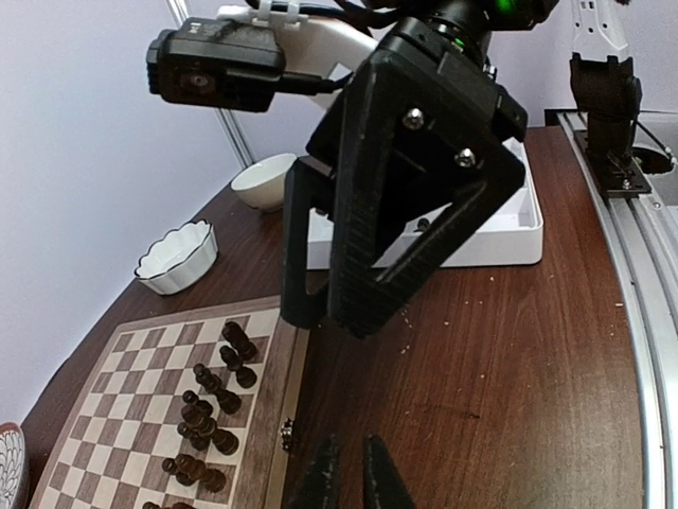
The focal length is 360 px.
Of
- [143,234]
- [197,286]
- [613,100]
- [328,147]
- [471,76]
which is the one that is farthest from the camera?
[143,234]

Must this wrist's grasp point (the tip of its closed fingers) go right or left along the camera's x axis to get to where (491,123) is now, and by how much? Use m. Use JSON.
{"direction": "right", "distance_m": 0.047}

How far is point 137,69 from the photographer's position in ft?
1.888

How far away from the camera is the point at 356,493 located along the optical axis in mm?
202

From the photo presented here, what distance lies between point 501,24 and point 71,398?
604 mm

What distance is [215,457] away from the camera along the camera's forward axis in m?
0.225

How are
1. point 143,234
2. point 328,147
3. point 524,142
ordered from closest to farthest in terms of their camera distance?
point 328,147
point 524,142
point 143,234

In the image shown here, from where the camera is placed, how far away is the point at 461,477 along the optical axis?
7.45 inches

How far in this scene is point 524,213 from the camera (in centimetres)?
35.1

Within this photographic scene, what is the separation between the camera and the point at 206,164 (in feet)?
2.499

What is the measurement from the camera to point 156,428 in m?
0.258

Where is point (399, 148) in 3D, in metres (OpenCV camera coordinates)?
(0.017, -0.038, 0.112)

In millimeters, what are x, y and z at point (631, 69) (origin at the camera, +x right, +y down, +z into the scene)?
(319, -220, 272)

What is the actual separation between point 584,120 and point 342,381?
60.0 centimetres

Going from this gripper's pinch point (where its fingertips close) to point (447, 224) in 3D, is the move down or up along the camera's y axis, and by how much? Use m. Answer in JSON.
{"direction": "up", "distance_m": 0.066}

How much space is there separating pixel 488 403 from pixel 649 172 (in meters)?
0.405

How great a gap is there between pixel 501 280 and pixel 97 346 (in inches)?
21.39

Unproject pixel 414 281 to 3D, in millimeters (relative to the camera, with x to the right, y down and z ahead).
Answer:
(20, 5, 107)

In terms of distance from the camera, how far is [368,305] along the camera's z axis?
0.103 metres

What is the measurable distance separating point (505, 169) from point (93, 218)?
0.656 meters

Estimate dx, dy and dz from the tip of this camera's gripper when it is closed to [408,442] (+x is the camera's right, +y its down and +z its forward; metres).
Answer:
(0.039, 0.068, 0.128)

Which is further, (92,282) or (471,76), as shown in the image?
(92,282)

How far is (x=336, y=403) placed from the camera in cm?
26.4

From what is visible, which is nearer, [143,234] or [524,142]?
[524,142]

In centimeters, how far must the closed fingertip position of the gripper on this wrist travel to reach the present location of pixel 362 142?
8.7

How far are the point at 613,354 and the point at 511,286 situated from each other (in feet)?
0.366
